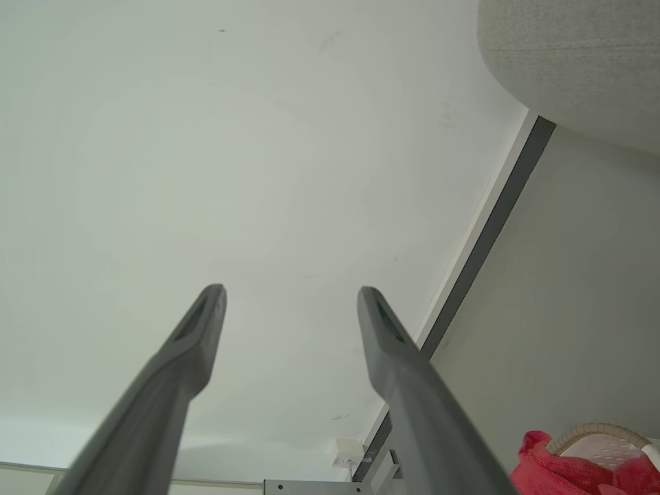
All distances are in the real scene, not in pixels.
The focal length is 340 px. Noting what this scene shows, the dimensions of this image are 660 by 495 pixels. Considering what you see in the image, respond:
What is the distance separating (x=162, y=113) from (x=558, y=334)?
2.467 ft

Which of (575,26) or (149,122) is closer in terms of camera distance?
(575,26)

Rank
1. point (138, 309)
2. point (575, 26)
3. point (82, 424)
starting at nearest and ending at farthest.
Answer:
point (575, 26)
point (138, 309)
point (82, 424)

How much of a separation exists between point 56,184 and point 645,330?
3.095 ft

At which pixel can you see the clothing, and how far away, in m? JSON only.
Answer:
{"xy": [552, 467], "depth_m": 0.374}

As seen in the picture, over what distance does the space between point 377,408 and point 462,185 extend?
67.4cm

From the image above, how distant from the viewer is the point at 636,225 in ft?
1.61

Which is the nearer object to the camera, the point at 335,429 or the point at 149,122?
the point at 149,122

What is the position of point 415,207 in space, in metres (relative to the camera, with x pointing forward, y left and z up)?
(0.693, -0.166, 0.077)

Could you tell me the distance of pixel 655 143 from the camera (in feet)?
0.86

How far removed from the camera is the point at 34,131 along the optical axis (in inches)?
20.48

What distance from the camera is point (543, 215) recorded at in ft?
2.13

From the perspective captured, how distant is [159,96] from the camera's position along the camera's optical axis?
534mm

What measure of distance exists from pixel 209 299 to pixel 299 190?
22.06 inches

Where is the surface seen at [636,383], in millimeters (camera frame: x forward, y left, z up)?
(446, -402, -178)

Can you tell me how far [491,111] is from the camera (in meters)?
0.63

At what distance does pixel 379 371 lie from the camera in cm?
8.6

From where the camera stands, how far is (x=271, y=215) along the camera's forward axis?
65.6 centimetres
